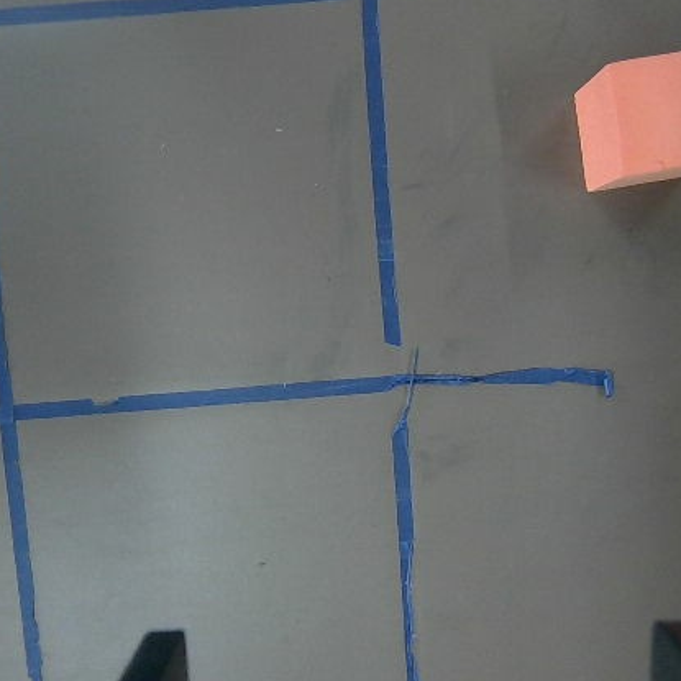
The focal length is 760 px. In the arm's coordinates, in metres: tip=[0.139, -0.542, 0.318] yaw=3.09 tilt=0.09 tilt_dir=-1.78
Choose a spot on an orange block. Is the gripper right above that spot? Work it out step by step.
Orange block: pixel (652, 112)
Where the gripper would land: (375, 452)
Error right in the image ≈ 0.150 m
Error up in the image ≈ 0.187 m
Image right, in the arm's axes = (cos(yaw), sin(yaw)) = (cos(3.09), sin(3.09)) = (-0.999, 0.052)
Image up, in the arm's axes = (-sin(yaw), cos(yaw)) = (-0.052, -0.999)
Move = error right * image right + error up * image up = 0.150 * (-0.999, 0.052) + 0.187 * (-0.052, -0.999) = (-0.160, -0.179) m
Target = tip + move = (0.139, -0.542) + (-0.160, -0.179) = (-0.021, -0.721) m
Length of the move = sqrt((-0.160)^2 + (-0.179)^2) = 0.240 m
Lined up (within 0.02 m)? 0.240 >= 0.02, so no
